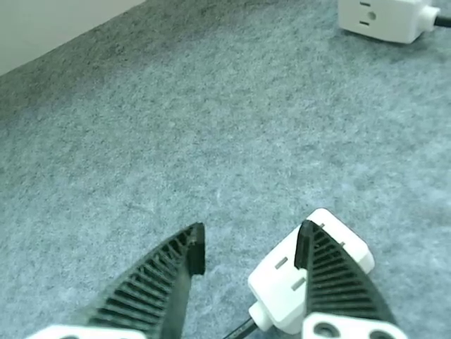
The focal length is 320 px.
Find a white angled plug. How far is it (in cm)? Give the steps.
Location: (389, 20)
Edge pixels: (339, 21), (434, 21)
Size in the image = 434 - 339 = 95 px
Actual size ≈ 5.4 cm
Depth = focal length * actual size / size in the image = 320 * 5.4 / 95 = 18.2 cm
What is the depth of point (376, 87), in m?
0.180
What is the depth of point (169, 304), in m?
0.089
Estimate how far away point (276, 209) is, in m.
0.174
